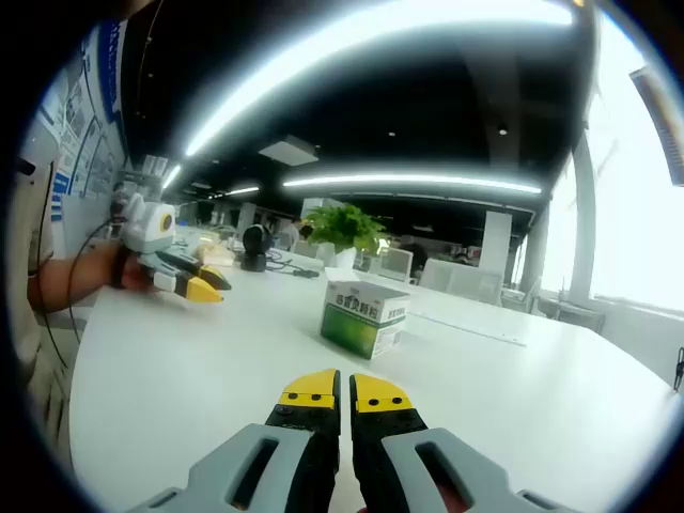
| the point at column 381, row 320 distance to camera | 24 centimetres |
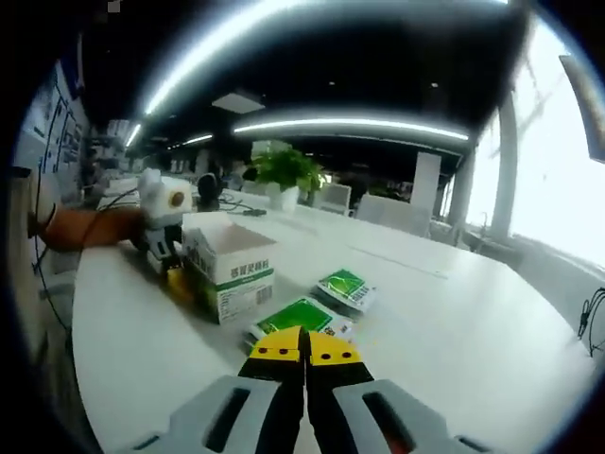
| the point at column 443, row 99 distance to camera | 202 centimetres |
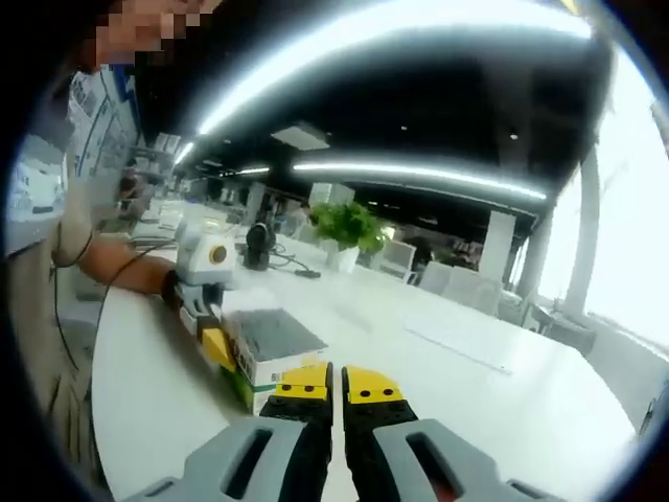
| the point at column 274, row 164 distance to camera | 484 centimetres |
